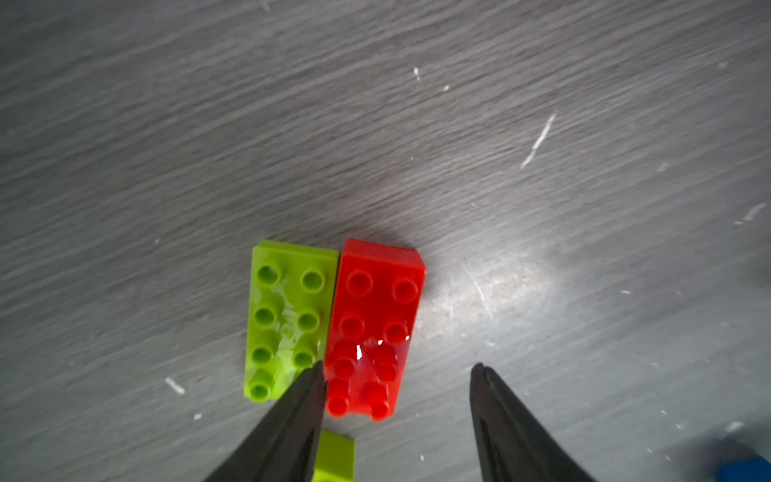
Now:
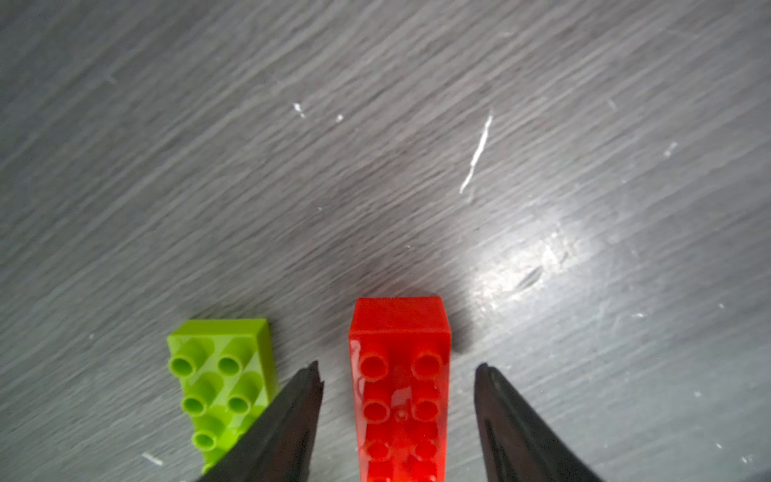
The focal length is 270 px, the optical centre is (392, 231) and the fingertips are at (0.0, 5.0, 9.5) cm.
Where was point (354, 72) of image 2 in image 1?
[465, 56]
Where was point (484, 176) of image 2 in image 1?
[541, 158]
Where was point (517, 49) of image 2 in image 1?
[580, 70]
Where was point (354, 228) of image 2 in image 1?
[435, 181]
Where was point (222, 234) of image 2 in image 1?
[322, 164]
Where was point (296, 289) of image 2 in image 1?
[372, 226]
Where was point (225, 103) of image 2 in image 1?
[359, 52]
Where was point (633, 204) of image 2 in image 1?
[634, 202]
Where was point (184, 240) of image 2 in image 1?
[284, 162]
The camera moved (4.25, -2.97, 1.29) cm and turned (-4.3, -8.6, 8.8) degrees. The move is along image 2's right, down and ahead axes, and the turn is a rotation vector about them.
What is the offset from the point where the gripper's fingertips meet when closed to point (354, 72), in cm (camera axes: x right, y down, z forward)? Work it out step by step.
Same point in image 1: (465, 56)
Lens distortion: small
Without the rotation = (465, 56) rotated by (4.3, 8.6, -8.8) degrees = (483, 3)
Parallax in x = 483 - 354 = 129 px
Pixels from centre = 483 - 392 = 91 px
Depth = (focal length × move right - pixels from centre × move ahead) / parallax = (270 × 4.25 - 91 × 1.29) / 129 = (1147.5 - 117.39) / 129 = 1030.11 / 129 = 8.0 cm
Right of the camera ≈ -1.1 cm
Down from the camera ≈ -4.4 cm
Offset = (right, down, depth) - fingertips = (-1.1, -4.4, 8.0) - (0.0, 5.0, 9.5) = (-1.1, -9.4, -1.5) cm
Is that point where the fingertips would close? no
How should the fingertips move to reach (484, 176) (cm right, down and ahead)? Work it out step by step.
Same point in image 1: (541, 158)
Lens distortion: small
Without the rotation = (541, 158) rotated by (4.3, 8.6, -8.8) degrees = (587, 99)
Parallax in x = 587 - 484 = 103 px
Pixels from centre = 587 - 392 = 195 px
Depth = (focal length × move right - pixels from centre × move ahead) / parallax = (270 × 4.25 - 195 × 1.29) / 103 = (1147.5 - 251.55) / 103 = 895.95 / 103 = 8.7 cm
Right of the camera = (x - centre x) × depth / focal length = (484 - 392) × 8.7 / 270 = 3.0 cm
Down from the camera = (y - centre y) × depth / focal length = (176 - 231) × 8.7 / 270 = -1.8 cm
Offset = (right, down, depth) - fingertips = (3.0, -1.8, 8.7) - (0.0, 5.0, 9.5) = (3.0, -6.8, -0.8) cm
Is that point where the fingertips would close? no
